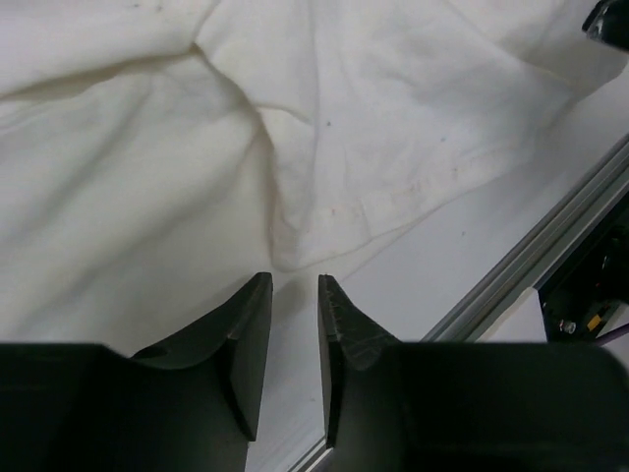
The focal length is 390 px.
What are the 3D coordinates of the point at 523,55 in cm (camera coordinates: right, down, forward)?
(12.8, -10.9, 22.5)

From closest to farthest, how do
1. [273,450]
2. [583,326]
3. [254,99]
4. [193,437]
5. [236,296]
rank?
[193,437]
[236,296]
[254,99]
[273,450]
[583,326]

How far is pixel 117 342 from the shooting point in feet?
0.477

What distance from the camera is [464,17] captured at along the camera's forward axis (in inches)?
7.61

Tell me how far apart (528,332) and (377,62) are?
0.229 meters

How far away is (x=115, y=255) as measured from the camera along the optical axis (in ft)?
0.458

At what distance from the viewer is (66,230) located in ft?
0.425

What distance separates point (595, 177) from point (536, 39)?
153 millimetres

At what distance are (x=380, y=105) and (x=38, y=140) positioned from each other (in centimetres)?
14.3

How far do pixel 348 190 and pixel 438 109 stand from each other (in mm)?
73

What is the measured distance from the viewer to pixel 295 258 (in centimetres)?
17.7

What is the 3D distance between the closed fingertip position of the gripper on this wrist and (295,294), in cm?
3.5

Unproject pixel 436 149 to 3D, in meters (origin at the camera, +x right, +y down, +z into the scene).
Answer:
(0.072, -0.050, 0.214)

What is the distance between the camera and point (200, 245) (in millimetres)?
155

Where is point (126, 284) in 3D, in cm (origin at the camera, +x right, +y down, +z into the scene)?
(-6.8, 1.7, 14.4)

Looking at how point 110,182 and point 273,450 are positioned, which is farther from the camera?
point 273,450

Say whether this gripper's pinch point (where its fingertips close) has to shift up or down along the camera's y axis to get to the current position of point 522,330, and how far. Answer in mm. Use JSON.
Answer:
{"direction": "down", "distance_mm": 51}

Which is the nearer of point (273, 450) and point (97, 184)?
point (97, 184)

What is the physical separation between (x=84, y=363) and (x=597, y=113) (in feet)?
1.231

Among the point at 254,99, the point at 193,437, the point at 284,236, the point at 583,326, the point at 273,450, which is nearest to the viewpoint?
the point at 193,437

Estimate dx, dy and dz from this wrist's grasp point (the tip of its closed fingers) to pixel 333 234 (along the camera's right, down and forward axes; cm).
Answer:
(1.8, -1.9, 3.8)

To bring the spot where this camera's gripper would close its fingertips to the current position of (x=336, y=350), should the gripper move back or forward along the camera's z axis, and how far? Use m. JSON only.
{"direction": "back", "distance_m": 0.070}

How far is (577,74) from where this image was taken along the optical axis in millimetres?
257

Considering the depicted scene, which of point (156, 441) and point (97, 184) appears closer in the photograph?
point (156, 441)

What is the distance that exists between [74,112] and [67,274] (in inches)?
2.13

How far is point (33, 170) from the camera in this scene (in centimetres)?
11.9

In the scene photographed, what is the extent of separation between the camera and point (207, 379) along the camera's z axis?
0.213ft
